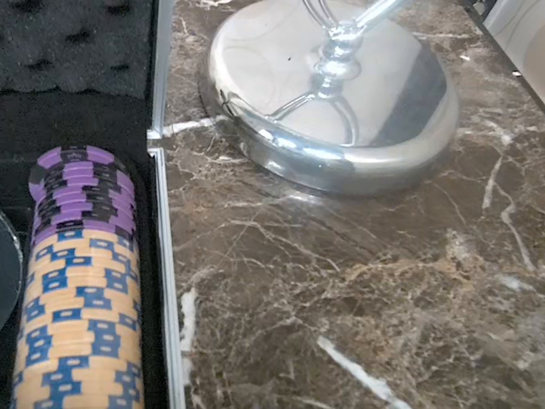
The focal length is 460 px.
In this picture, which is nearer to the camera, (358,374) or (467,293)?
(358,374)

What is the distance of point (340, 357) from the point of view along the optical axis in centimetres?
19.4

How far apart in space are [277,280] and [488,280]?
0.099 meters

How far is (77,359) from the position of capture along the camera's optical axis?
0.392ft

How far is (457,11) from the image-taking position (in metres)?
0.397

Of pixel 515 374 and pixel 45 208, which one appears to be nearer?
pixel 45 208

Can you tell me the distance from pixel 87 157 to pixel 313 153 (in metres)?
0.115

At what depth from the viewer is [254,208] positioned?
0.227m

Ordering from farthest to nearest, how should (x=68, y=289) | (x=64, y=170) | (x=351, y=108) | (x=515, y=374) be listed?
(x=351, y=108) > (x=515, y=374) > (x=64, y=170) > (x=68, y=289)

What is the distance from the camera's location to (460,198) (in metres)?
0.267

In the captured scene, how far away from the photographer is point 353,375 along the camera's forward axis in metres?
0.191

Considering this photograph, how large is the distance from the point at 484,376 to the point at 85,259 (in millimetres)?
164

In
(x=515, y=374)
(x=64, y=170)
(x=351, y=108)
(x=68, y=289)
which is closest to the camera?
(x=68, y=289)

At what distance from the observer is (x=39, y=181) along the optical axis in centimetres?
16.0

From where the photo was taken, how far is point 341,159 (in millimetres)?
237

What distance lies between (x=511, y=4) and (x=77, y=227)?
461 mm

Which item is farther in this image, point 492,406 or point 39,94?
point 492,406

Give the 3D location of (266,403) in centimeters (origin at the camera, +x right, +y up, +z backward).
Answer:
(-0.4, -6.9, -17.4)

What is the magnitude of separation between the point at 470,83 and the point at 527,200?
0.093 meters

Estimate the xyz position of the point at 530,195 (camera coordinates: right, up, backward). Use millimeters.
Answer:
(131, 5, -281)

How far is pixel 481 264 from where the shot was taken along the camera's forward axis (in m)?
0.243

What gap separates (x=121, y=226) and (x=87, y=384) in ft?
0.176

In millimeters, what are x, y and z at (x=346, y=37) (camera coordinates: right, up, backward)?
(36, 84, -260)
